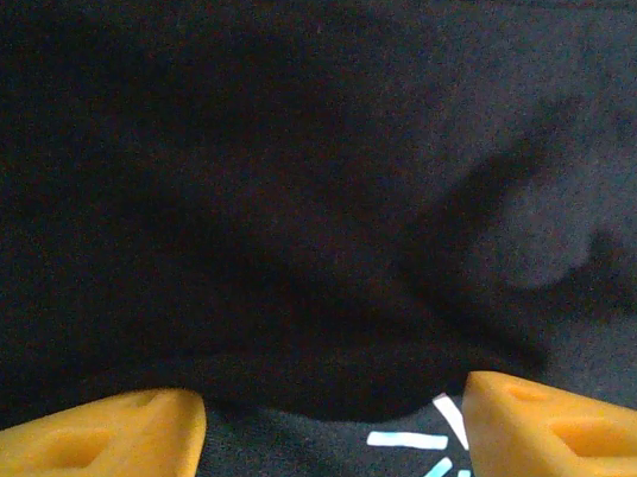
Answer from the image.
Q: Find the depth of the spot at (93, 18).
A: Depth: 8.6 centimetres.
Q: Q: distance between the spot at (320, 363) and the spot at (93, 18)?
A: About 8.1 centimetres, straight-line.
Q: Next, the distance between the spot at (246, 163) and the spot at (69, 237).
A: I get 3.7 centimetres.
